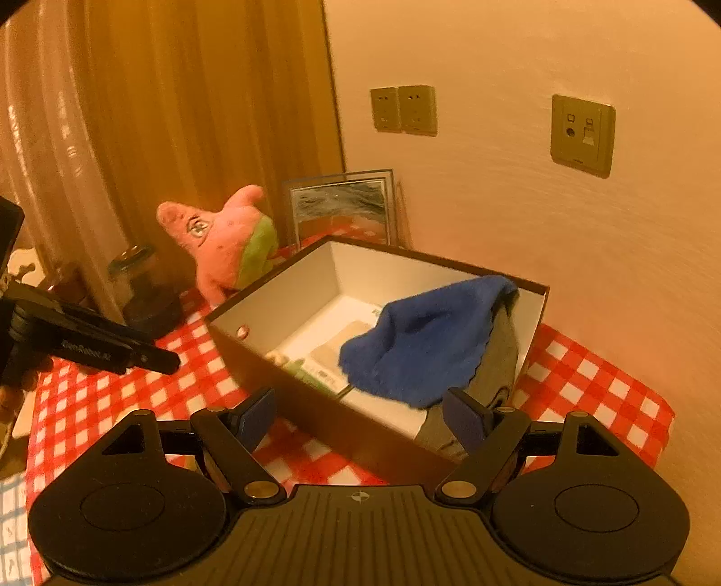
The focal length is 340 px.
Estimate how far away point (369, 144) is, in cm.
64.8
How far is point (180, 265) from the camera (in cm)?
63.5
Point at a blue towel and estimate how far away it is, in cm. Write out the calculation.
Location: (424, 349)
Edges: (352, 385), (493, 310)
Size in pixels = sqrt((493 - 352)^2 + (385 - 310)^2) = 160 px
True size ≈ 18.7 cm
Depth = focal length * true size / size in pixels = 340 * 18.7 / 160 = 39.7 cm
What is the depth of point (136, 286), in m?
0.49
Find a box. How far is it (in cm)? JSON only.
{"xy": [336, 286], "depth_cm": 56.8}
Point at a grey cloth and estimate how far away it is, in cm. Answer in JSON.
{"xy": [494, 377], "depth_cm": 28.4}
